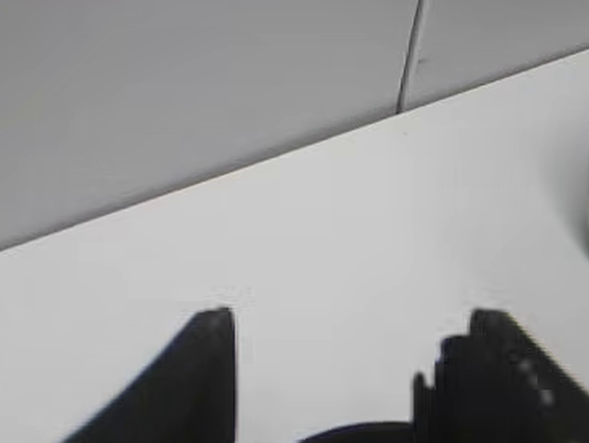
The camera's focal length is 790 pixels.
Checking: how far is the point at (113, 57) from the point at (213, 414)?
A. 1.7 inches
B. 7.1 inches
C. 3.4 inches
B. 7.1 inches
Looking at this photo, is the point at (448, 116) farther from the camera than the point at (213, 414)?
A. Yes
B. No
A. Yes
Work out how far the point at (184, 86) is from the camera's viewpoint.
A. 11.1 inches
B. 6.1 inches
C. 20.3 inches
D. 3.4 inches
A. 11.1 inches
